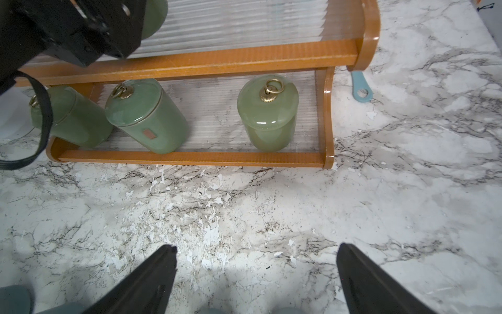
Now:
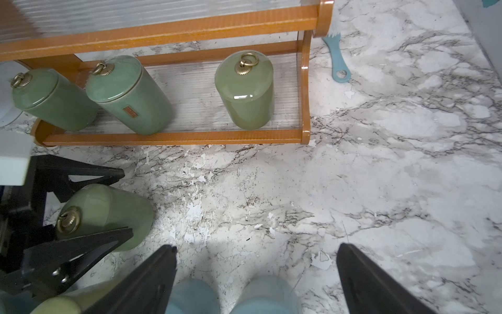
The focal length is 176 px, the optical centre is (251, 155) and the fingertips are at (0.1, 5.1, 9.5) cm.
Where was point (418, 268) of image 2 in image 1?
[450, 307]
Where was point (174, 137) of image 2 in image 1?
[190, 157]
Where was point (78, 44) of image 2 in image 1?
[102, 74]
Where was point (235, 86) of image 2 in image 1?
[258, 112]
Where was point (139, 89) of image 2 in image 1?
[158, 112]
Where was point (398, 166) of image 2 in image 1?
[425, 194]
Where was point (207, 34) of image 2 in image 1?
[237, 67]
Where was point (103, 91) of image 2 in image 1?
[122, 115]
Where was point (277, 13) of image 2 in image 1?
[313, 47]
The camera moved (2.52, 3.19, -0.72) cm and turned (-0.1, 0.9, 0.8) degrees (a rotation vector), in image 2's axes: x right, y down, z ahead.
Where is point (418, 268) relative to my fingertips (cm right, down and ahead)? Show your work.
In image 1: (450, 307)
Lens distortion: small
Without the rotation = (450, 307) rotated by (0.1, -0.9, -0.8) degrees = (446, 301)
Shift in y = 301 − 268 = 33 px
Pixels from centre = 301 − 155 = 146 px
Depth = (focal length × move down − pixels from centre × move ahead) ÷ shift = (176 × 3.19 − 146 × (-0.72)) ÷ 33 = (561.44 − (-105.12)) ÷ 33 = 666.56 ÷ 33 = 20.2 cm
Right of the camera ≈ 19.1 cm
Down from the camera ≈ 12.1 cm
Offset = (right, down, depth) − fingertips = (19.1, 12.1, 20.2) − (0.1, 5.1, 9.5) = (19.0, 7.0, 10.7) cm
Between the fingers? no
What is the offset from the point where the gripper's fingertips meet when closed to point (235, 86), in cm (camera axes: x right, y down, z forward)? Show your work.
In image 1: (258, 112)
Lens distortion: small
Without the rotation = (258, 112) rotated by (0.1, -0.9, -0.8) degrees = (255, 112)
Shift in y = 112 − 86 = 26 px
Pixels from centre = 112 − 155 = -43 px
Depth = (focal length × move down − pixels from centre × move ahead) ÷ shift = (176 × 3.19 − (-43) × (-0.72)) ÷ 26 = (561.44 − 30.96) ÷ 26 = 530.48 ÷ 26 = 20.4 cm
Right of the camera ≈ -1.9 cm
Down from the camera ≈ -7.5 cm
Offset = (right, down, depth) − fingertips = (-1.9, -7.5, 20.4) − (0.1, 5.1, 9.5) = (-2.0, -12.6, 10.9) cm
Between the fingers? no
